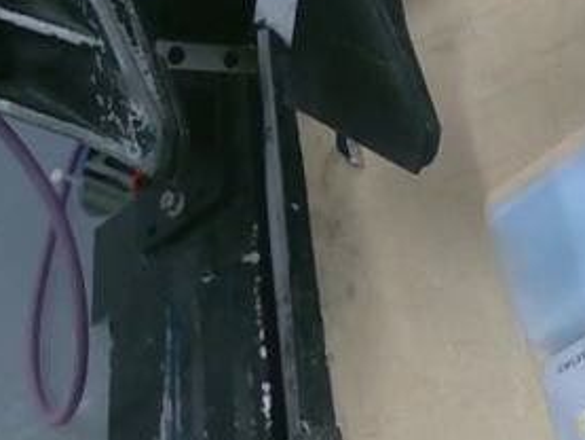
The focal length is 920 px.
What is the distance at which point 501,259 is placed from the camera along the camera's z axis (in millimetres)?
320

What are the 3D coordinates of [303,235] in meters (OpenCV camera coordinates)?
(0.006, 0.008, 0.441)

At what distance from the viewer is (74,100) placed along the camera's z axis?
0.25 m

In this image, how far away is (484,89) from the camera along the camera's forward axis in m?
0.38

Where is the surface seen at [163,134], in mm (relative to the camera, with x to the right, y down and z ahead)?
(-28, -19, 223)

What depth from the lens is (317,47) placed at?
30.3cm

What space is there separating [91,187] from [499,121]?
303 mm

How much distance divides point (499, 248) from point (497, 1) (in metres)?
0.13

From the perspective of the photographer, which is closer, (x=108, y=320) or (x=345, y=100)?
(x=345, y=100)

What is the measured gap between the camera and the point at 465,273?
353mm

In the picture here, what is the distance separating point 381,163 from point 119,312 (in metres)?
0.19

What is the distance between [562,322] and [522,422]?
0.04 meters

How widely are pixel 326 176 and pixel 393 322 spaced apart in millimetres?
97

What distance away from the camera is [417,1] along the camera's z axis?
1.448 ft

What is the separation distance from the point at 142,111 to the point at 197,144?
0.974ft

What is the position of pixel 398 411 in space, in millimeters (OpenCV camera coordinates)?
(41, 74, 355)

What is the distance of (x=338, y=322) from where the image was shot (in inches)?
15.74

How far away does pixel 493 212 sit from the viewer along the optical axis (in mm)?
350

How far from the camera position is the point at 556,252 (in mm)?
302
